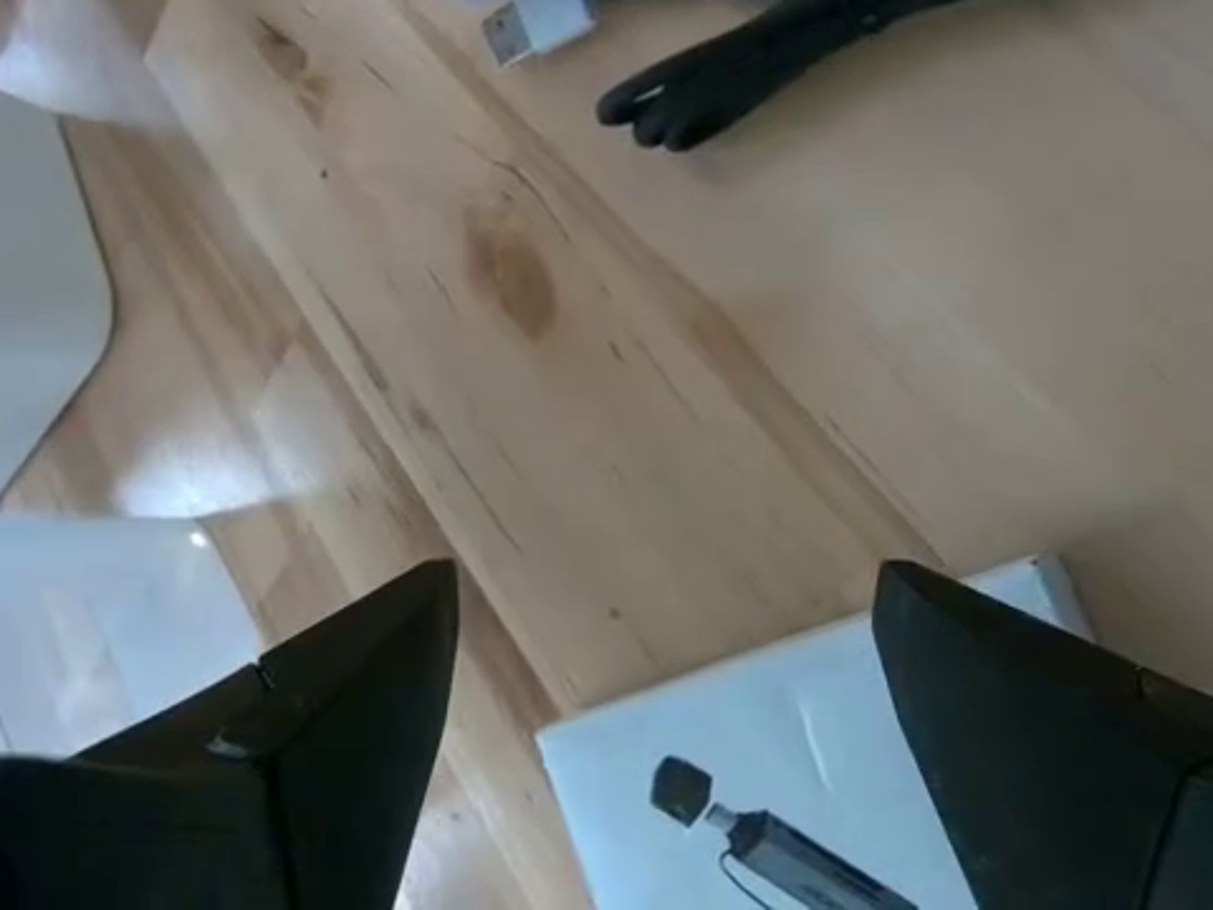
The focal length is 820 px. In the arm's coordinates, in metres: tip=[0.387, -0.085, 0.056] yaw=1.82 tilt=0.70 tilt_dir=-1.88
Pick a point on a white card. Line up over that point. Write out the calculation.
White card: pixel (857, 774)
Where the gripper would land: (859, 556)
Offset right in the image ≈ 0.005 m
Offset up in the image ≈ -0.038 m
Image right, in the arm's axes = (cos(yaw), sin(yaw)) = (cos(1.82), sin(1.82)) = (-0.247, 0.969)
Image up, in the arm's axes = (-sin(yaw), cos(yaw)) = (-0.969, -0.247)
Move = offset right × image right + offset up × image up = 0.005 × (-0.247, 0.969) + (-0.038) × (-0.969, -0.247) = (0.036, 0.014) m
Goal = tip + move = (0.387, -0.085) + (0.036, 0.014) = (0.423, -0.071) m
Distance to move = √(0.036² + 0.014²) = 0.039 m
Lined up to begin with (within 0.02 m)? 0.039 ≥ 0.02, so no
